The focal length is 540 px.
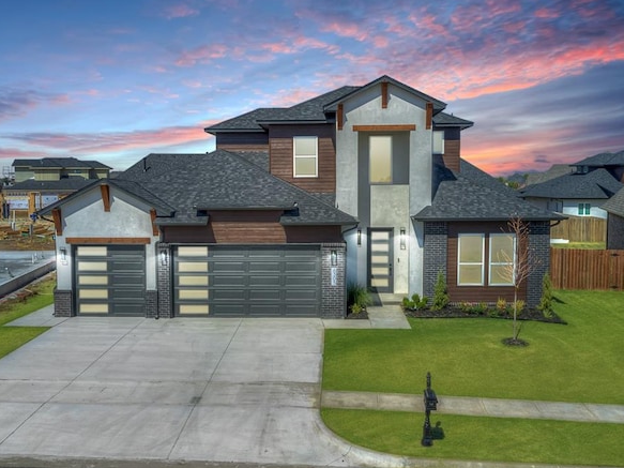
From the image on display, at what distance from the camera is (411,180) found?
66.4ft

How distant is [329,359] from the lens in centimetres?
1411

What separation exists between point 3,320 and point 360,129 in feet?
45.9

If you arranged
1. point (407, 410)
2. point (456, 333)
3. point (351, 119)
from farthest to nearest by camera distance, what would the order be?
point (351, 119) > point (456, 333) > point (407, 410)

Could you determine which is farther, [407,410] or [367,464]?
[407,410]

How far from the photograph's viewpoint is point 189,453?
922cm

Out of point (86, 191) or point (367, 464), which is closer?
point (367, 464)

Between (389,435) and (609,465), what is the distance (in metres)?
3.52

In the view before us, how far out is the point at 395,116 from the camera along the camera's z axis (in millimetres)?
20013

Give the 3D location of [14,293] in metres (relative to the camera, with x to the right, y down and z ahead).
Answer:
(-12.17, 2.45, 22.13)

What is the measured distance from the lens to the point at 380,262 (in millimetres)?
20716

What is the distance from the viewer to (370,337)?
52.5 ft

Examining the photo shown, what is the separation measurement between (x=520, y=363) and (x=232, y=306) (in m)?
9.28

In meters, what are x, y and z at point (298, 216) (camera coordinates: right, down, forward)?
(-0.47, -0.58, 18.35)

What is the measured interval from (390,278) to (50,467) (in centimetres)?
1413

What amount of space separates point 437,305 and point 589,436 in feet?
30.9

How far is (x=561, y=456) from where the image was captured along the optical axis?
8966 mm

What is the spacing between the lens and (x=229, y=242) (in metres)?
18.4

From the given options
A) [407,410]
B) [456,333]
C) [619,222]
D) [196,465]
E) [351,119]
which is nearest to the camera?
[196,465]

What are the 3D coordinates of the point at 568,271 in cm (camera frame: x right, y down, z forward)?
(1105, 161, 2349)

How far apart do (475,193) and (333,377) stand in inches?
431

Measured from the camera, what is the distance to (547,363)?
1388 centimetres
